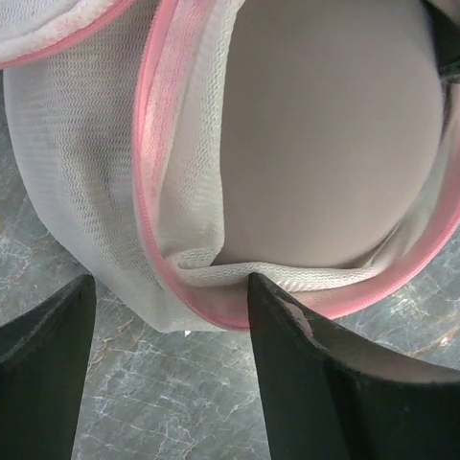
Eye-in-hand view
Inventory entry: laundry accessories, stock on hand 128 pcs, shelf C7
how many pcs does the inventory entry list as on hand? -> 128 pcs
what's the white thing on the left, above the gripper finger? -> It's a white mesh fabric bag with pink trim.
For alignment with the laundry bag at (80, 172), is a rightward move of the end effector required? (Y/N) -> N
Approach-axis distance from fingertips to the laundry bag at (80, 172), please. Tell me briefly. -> Something like 1.6cm.
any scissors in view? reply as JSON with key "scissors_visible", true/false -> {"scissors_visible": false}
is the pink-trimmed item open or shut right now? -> Open
